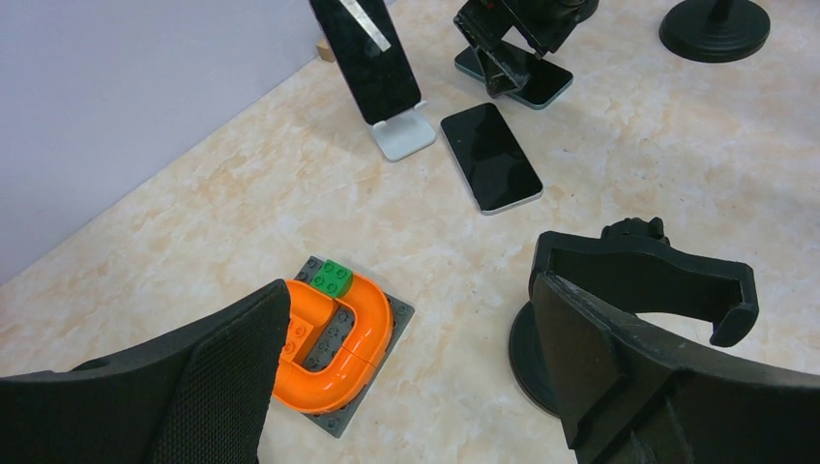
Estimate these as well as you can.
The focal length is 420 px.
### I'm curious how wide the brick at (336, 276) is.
~3.5 centimetres

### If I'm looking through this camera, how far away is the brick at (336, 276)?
~39.7 centimetres

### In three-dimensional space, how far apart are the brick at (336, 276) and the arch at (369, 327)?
~6.2 centimetres

